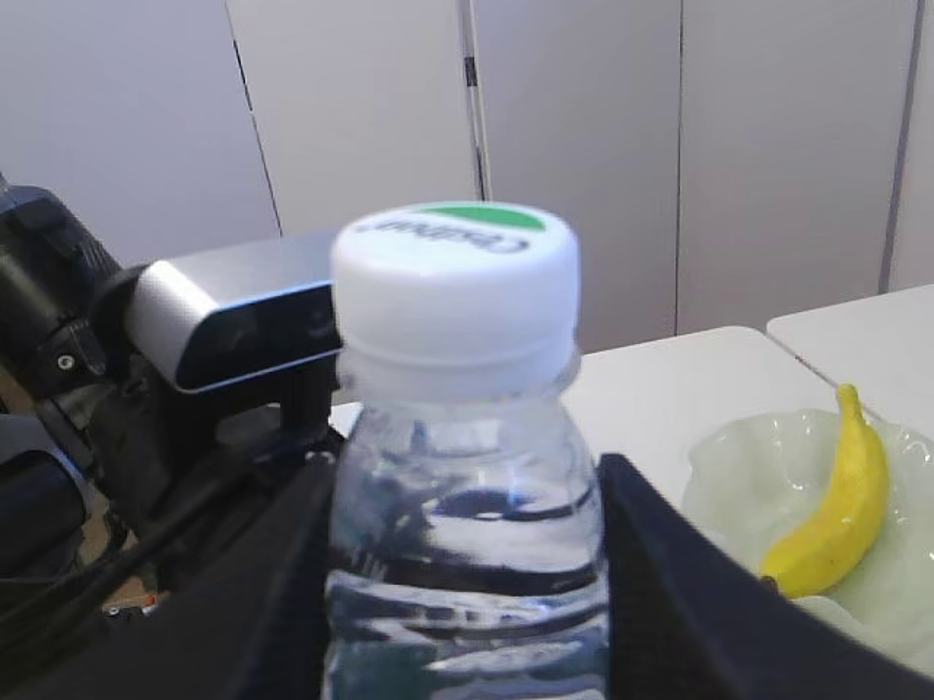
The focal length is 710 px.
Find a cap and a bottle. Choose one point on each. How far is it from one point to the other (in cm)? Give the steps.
Cap: at (456, 292), depth ≈ 8.2 cm
Bottle: at (469, 575), depth ≈ 9.0 cm
Difference across the image ≈ 3.5 cm
Depth difference = 9.0 − 8.2 = 0.8 cm
Total distance = √(difference across the image² + depth difference²) = √(3.5² + 0.8²) = 3.6 cm
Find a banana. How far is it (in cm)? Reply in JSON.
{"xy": [812, 557], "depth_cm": 47.9}
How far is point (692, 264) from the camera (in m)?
1.48
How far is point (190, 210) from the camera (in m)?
1.20
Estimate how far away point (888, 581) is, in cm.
50.9
